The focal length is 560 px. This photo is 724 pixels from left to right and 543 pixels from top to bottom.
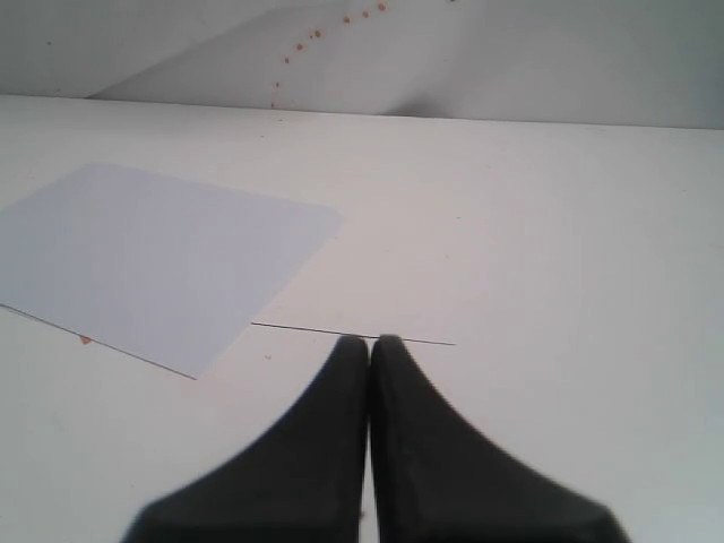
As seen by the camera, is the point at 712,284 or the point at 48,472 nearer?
the point at 48,472

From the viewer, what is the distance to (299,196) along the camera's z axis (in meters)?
0.533

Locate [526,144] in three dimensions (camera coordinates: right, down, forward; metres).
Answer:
(0.183, -0.115, 0.619)

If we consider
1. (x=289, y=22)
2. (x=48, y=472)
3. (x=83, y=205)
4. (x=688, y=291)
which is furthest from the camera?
(x=289, y=22)

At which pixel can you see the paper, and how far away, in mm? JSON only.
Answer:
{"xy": [160, 255], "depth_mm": 455}

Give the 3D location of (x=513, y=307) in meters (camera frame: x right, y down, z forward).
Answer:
(0.107, 0.042, 0.394)

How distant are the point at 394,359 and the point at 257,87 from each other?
66.2 cm

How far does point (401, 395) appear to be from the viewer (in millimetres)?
89

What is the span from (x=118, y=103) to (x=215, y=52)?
16.5 centimetres

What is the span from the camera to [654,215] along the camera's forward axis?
491mm

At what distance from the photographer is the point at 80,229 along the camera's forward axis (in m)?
0.491

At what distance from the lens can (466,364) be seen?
0.349m

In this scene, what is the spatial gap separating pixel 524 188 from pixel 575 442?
11.34 inches

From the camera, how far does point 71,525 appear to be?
0.884ft

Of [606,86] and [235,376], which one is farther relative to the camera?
[606,86]

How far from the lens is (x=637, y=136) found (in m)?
0.630

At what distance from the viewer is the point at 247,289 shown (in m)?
0.417

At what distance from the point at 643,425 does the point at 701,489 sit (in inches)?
1.60
